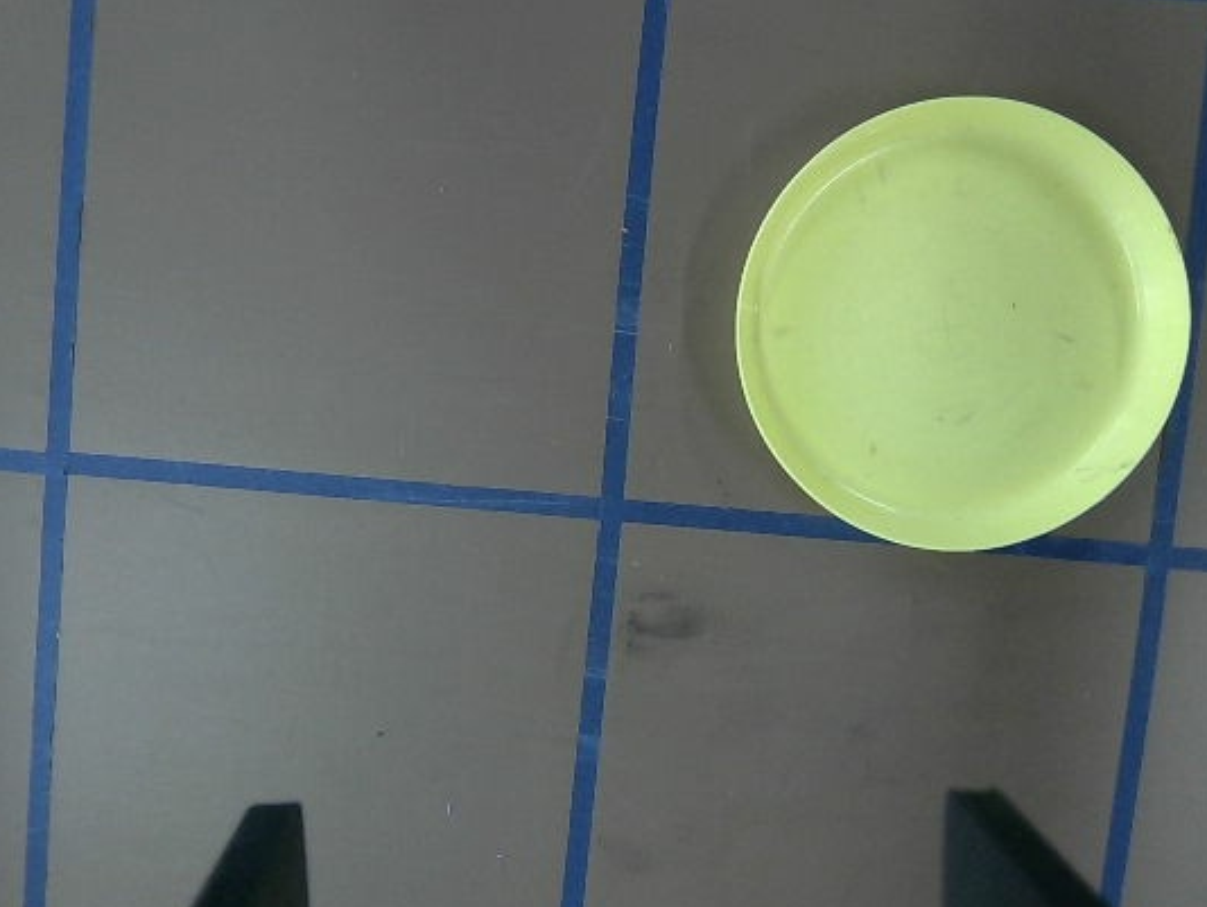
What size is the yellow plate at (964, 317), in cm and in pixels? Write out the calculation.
Physical span ≈ 18.5 cm
Opposite edges: (737, 323), (1190, 323)
Span in the image = 1190 − 737 = 453 px
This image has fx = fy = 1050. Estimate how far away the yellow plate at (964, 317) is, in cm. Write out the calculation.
Depth = focal length × physical span / span in the image = 1050 × 18.5 / 453 = 42.9 cm
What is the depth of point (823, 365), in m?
0.444
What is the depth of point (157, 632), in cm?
46.4
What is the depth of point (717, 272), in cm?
44.6
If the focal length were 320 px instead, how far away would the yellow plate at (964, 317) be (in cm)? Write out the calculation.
Depth = focal length × physical span / span in the image = 320 × 18.5 / 453 = 13.1 cm
